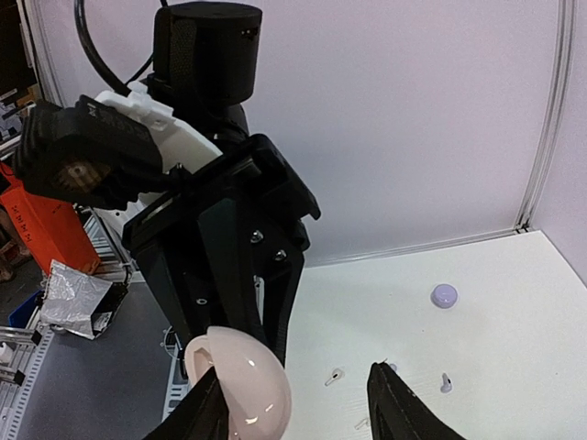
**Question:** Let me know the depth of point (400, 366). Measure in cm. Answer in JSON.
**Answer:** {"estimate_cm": 44.4}

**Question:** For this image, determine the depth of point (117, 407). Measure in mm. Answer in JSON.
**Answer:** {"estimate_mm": 415}

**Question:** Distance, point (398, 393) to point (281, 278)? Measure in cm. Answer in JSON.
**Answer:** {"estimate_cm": 9.5}

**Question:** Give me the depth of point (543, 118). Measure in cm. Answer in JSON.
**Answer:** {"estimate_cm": 52.8}

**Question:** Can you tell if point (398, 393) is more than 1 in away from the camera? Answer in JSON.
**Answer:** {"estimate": true}

